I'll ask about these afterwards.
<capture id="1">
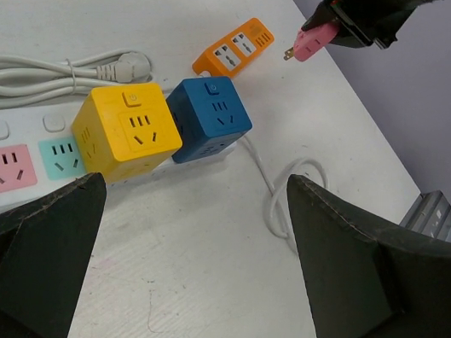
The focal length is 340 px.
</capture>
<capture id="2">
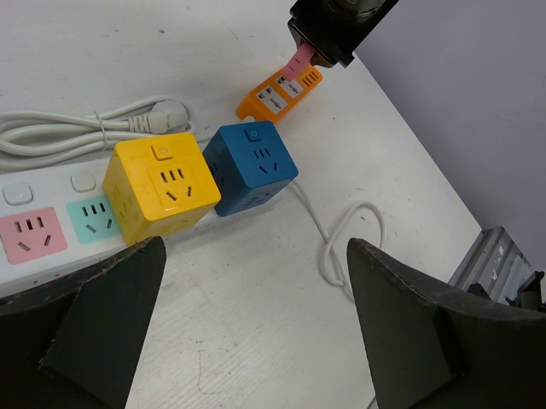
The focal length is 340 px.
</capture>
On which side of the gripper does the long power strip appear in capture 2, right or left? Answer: Left.
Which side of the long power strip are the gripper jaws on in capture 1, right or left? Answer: Right.
